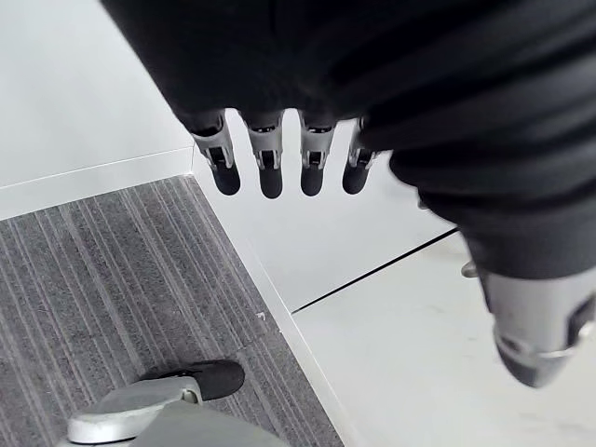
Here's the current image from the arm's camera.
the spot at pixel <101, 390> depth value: 0.51 m
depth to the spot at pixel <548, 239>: 0.06 m
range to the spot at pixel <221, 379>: 0.55 m
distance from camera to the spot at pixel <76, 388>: 0.50 m
